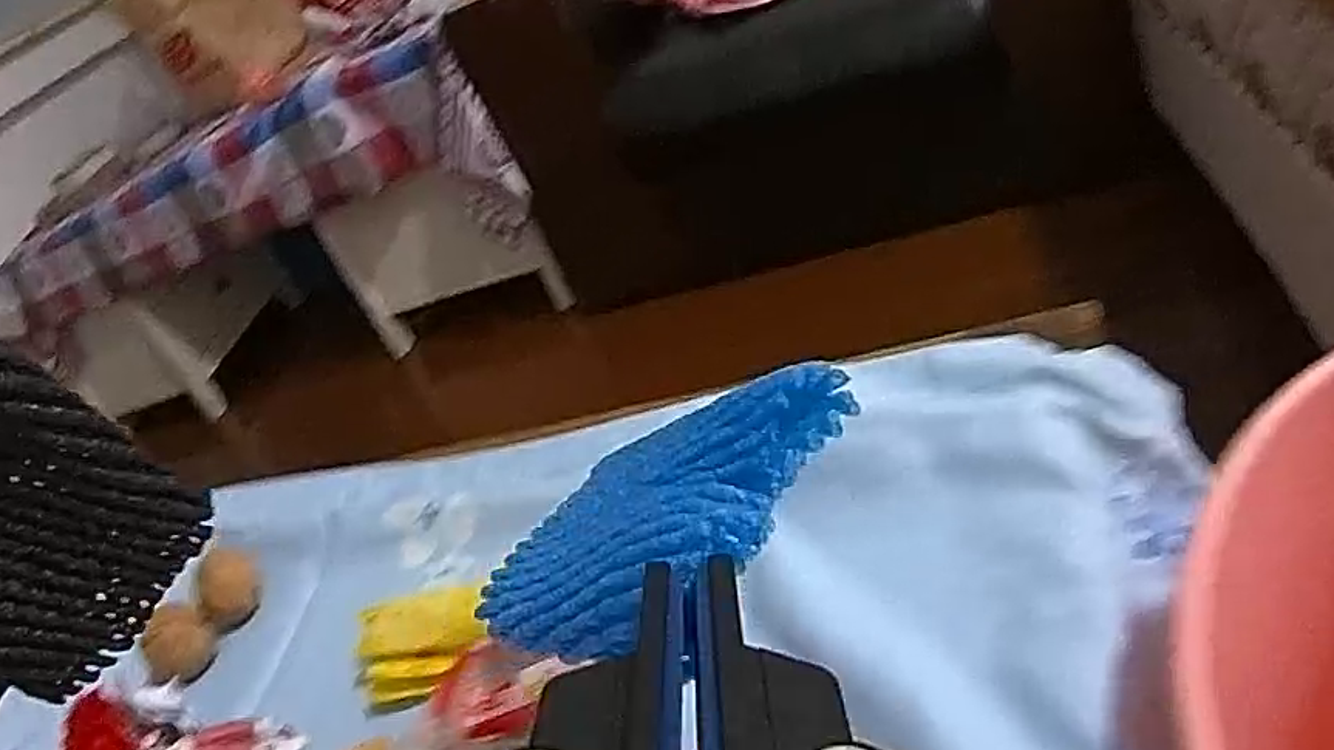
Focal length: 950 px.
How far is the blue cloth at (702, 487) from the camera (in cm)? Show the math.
True size ≈ 7.0 cm
Edges: (504, 640), (846, 378)
Apparent size = sqrt((846 - 504)^2 + (640 - 378)^2) = 431 px
Distance from the camera = focal length * true size / apparent size = 950 * 7.0 / 431 = 15.4 cm
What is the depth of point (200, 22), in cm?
160.8
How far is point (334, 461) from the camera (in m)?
1.524
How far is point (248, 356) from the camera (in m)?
2.050
